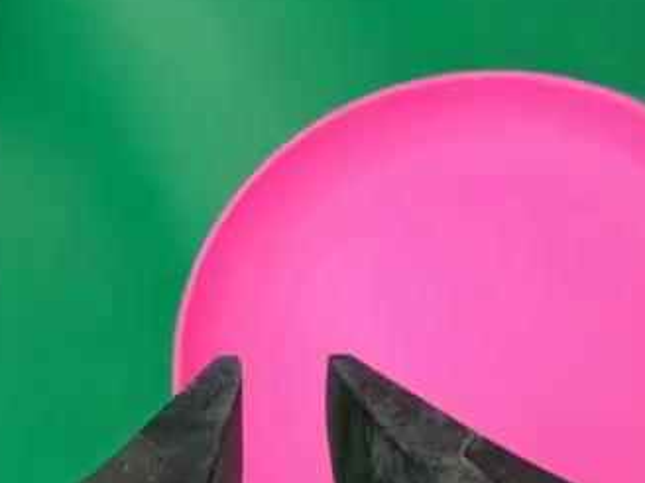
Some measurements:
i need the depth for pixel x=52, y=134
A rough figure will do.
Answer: approximately 34 cm
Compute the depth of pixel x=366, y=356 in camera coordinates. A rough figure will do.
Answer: approximately 23 cm
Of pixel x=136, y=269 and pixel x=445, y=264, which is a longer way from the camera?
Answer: pixel x=136, y=269
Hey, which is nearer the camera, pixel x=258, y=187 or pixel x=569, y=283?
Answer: pixel x=569, y=283
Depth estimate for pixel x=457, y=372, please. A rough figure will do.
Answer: approximately 22 cm
